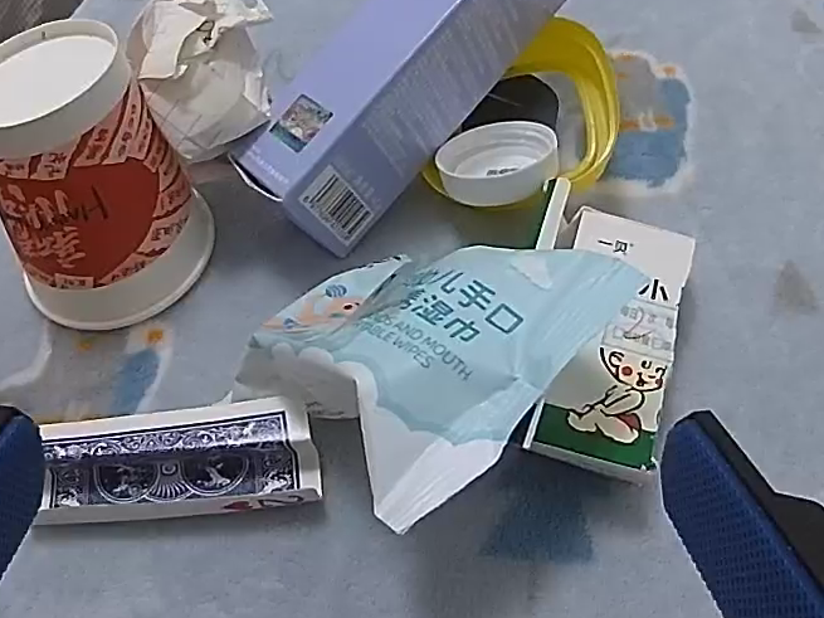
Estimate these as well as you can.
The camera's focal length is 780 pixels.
After a horizontal flip of the image, would the upturned red paper cup seen at (91, 189) sit on the left side of the white cap seen at (493, 164)? Return JSON. Answer: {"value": "no"}
Suppose something hits the white cap seen at (493, 164) on the side opposite the upturned red paper cup seen at (91, 189). Does the white cap seen at (493, 164) move right or left in the image? Return JSON. Answer: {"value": "left"}
If the crumpled tissue seen at (204, 63) swapped spots with whatever lies at the centre of the frame, would the crumpled tissue seen at (204, 63) head right or left? Return JSON. Answer: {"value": "right"}
